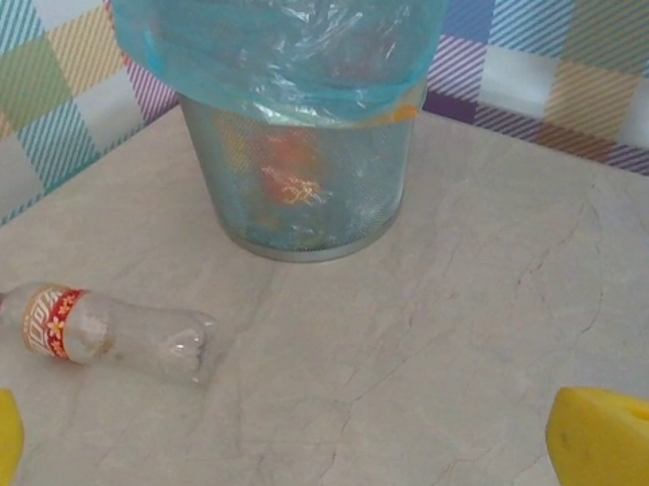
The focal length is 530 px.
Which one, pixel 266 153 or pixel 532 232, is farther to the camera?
pixel 532 232

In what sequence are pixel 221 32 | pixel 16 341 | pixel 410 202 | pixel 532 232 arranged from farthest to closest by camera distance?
pixel 410 202 > pixel 532 232 > pixel 16 341 > pixel 221 32

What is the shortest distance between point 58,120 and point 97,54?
0.10 metres

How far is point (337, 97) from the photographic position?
0.35 m

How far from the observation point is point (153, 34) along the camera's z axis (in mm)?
355

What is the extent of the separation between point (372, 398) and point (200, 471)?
14.5 cm

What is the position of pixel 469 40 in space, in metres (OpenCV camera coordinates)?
(0.189, -0.264, 0.692)

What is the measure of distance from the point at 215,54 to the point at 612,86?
1.643 feet

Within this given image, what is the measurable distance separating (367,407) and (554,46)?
0.48 meters

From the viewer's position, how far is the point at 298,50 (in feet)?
1.07

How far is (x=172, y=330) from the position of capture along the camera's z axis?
1.390 ft

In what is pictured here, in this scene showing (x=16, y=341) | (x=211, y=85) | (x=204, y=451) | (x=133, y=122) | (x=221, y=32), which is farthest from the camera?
(x=133, y=122)

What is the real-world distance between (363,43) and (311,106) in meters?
0.05

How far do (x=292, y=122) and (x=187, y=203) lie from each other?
0.924 ft

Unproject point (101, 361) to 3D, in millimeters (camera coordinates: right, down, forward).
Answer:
(-200, 107, 461)

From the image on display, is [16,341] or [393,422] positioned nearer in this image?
[393,422]

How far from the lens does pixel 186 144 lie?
2.263ft

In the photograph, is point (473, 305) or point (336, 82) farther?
point (473, 305)

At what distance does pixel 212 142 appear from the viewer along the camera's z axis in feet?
1.44

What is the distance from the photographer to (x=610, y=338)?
467 mm

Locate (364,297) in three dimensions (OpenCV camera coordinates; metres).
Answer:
(0.037, 0.051, 0.505)

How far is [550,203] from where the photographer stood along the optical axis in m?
0.58

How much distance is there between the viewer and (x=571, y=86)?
0.66 m
